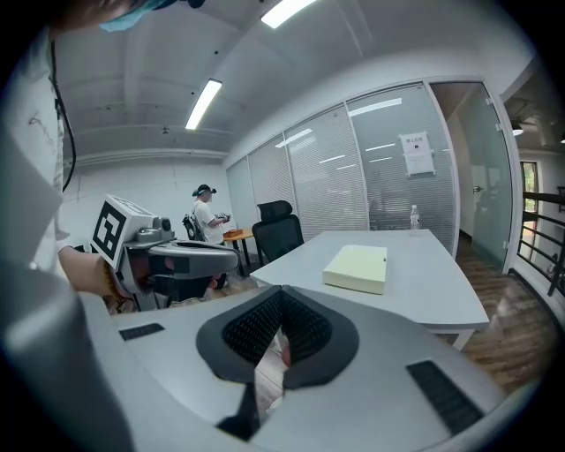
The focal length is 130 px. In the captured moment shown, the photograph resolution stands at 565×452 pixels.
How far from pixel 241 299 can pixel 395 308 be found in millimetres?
475

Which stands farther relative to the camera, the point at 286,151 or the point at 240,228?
the point at 240,228

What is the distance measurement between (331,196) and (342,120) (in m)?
1.051

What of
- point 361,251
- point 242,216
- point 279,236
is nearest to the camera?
point 361,251

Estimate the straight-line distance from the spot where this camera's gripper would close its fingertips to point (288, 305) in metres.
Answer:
0.019

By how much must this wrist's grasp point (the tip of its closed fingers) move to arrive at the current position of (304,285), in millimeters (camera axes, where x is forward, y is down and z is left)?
(436, 214, -96)

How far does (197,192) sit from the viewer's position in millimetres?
1743

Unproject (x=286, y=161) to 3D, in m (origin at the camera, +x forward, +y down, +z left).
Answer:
(2.136, -1.039, -0.053)

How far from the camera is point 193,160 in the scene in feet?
9.774

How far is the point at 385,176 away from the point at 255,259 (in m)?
2.823

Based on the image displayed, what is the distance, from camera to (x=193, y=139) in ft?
8.874

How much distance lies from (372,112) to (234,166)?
3.048 m

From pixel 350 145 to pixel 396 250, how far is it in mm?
1421

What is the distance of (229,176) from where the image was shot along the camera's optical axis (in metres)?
3.392

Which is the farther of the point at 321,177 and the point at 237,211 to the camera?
the point at 237,211

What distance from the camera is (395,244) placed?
706 mm

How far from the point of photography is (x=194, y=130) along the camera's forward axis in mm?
2424

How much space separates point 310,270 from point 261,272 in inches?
10.60

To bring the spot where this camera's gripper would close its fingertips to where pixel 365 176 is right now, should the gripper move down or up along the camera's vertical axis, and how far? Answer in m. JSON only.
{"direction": "up", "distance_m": 0.633}

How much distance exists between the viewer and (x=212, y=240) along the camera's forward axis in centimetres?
171.4

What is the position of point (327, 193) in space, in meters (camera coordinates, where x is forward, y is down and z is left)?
(1.802, -0.419, -0.626)

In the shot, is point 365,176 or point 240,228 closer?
point 365,176

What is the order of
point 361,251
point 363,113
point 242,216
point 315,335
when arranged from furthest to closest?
point 242,216, point 363,113, point 361,251, point 315,335

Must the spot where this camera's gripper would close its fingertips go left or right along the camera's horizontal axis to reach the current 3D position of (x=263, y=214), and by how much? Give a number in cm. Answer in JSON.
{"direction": "left", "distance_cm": 14.4}

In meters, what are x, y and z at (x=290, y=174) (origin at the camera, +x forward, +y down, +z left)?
(2.137, -0.816, -0.111)

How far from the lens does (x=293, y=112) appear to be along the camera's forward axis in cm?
182.6

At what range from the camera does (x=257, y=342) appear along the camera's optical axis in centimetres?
7.3
